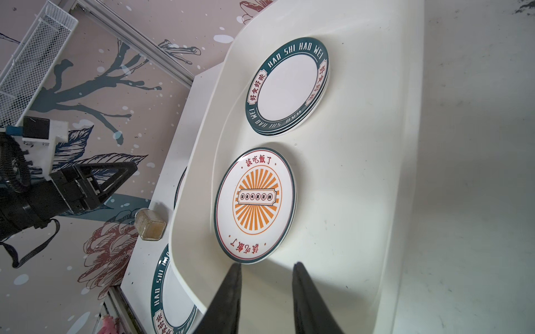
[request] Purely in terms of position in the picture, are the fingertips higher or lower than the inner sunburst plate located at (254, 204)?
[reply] Lower
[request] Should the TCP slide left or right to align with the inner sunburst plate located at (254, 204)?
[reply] Left
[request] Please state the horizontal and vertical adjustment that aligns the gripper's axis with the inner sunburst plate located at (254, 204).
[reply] 0.022 metres to the left, 0.114 metres down
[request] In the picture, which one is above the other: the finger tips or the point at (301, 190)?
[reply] The point at (301, 190)
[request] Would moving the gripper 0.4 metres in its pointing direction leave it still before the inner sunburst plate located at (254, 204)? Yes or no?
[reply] No
